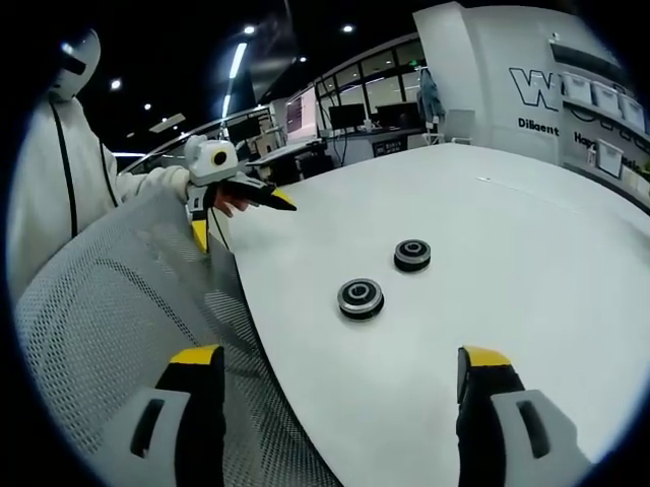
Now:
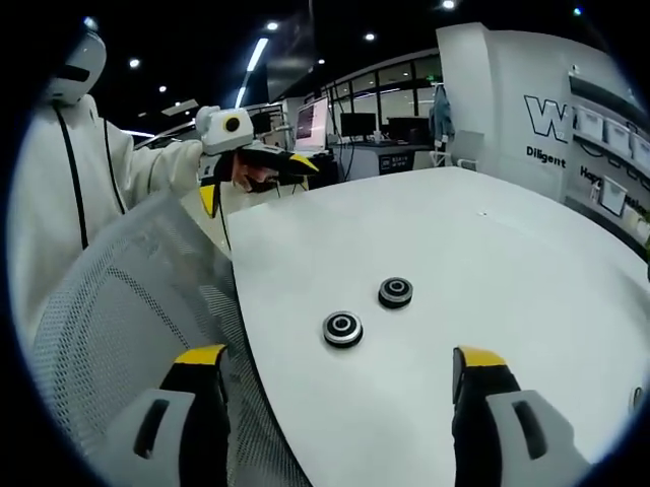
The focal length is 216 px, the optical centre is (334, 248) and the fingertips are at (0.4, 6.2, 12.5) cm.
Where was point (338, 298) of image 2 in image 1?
[351, 268]
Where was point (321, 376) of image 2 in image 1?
[340, 353]
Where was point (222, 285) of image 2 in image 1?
[225, 280]
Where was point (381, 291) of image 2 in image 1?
[396, 254]
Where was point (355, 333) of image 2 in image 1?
[375, 300]
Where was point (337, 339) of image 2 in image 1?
[355, 308]
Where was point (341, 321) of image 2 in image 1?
[358, 288]
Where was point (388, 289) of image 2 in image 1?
[404, 251]
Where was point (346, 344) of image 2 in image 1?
[364, 313]
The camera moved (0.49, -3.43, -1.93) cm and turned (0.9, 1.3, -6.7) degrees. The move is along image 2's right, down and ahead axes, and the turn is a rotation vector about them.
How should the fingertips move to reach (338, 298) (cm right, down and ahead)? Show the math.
In image 1: (351, 268)
Lens distortion: small
Corrected for the turn = (351, 268) rotated by (-0.9, -1.3, 6.7) degrees = (343, 273)
Parallax in y = 273 - 298 = -25 px
Pixels from centre = 273 - 248 = 25 px
Depth = (focal length * move down - pixels from centre * move ahead) / parallax = (216 * (-3.43) - 25 * (-1.93)) / (-25) = (-740.88 - (-48.25)) / (-25) = -692.63 / (-25) = 27.7 cm
Right of the camera = (x - centre x) * depth / focal length = (338 - 334) * 27.7 / 216 = 0.5 cm
Down from the camera = (y - centre y) * depth / focal length = (298 - 248) * 27.7 / 216 = 6.4 cm
From the fingertips = (right, down, depth) - fingertips = (0.5, 6.4, 27.7) - (0.4, 6.2, 12.5) = (0.1, 0.2, 15.2) cm
If I closed now, would that point be between the fingertips? no
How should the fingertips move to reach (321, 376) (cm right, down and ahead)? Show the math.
In image 1: (340, 353)
Lens distortion: too large to triangulate
Estimated depth ≈ 18.4 cm
Right of the camera ≈ -1.3 cm
Down from the camera ≈ 12.5 cm
From the fingertips = (right, down, depth) - fingertips = (-1.3, 12.5, 18.4) - (0.4, 6.2, 12.5) = (-1.7, 6.3, 5.9) cm
If I closed now, would that point be between the fingertips? no
